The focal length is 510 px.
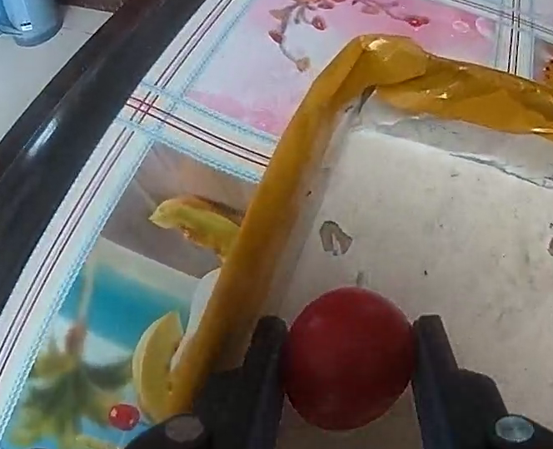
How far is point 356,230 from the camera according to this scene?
0.17m

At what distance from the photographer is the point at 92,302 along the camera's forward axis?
0.527ft

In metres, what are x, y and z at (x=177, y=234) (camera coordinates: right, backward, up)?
(-0.034, -0.175, -0.004)

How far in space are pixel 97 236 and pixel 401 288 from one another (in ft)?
0.34

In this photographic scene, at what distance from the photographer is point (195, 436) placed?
0.08m

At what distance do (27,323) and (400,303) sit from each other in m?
0.12

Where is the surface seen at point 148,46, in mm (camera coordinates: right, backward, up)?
(-59, -214, 78)

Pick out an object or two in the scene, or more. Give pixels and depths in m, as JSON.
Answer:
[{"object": "white foam tray", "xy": [488, 209], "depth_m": 0.178}, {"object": "red round fruit", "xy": [348, 359], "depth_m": 0.103}]

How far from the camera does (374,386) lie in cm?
10.3

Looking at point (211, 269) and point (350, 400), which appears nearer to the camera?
point (350, 400)

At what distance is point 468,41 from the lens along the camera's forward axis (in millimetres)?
235

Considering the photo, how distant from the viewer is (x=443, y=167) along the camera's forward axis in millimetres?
184

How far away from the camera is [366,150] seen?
0.609ft

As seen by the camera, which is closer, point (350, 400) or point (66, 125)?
point (350, 400)

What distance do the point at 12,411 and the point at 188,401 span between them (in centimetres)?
8.0

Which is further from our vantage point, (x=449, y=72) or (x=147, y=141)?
(x=147, y=141)

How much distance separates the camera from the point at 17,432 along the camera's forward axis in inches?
5.43
